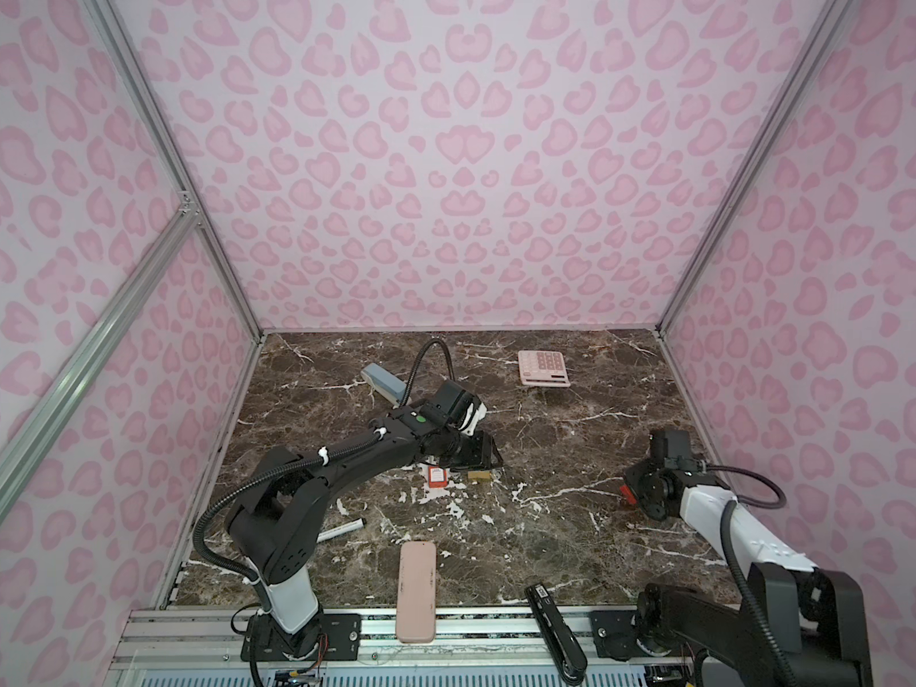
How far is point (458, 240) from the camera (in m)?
1.058
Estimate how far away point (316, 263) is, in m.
1.096
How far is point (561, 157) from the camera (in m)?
0.907
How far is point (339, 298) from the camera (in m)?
1.184
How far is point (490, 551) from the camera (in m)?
0.842
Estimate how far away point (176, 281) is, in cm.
92.6
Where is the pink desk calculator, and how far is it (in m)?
(537, 368), 1.114 m
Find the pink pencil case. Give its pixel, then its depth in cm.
(417, 557), 81.8 cm
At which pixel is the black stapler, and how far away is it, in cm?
(565, 646), 69.4 cm
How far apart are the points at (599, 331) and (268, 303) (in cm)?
93.6
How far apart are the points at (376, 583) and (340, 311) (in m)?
0.719
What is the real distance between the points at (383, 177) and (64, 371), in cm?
67.6
